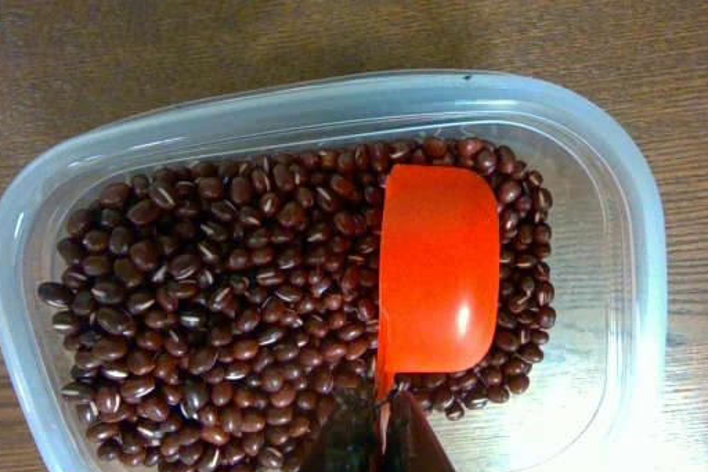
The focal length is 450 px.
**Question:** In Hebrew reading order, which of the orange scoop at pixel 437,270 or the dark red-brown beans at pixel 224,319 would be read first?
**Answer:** The orange scoop.

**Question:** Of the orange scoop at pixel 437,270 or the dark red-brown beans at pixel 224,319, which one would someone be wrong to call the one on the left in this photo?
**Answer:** The orange scoop.

